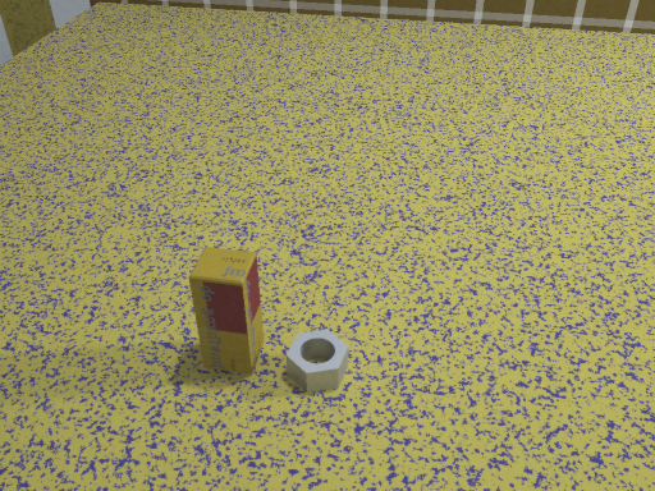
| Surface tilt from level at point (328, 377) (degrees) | 90 |
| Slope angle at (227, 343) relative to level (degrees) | 90 |
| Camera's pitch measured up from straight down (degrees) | 53 |
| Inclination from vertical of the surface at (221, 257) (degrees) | 90 |
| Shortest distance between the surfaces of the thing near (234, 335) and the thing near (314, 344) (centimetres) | 1.6 |
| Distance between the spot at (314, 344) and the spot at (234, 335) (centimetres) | 4.0 |
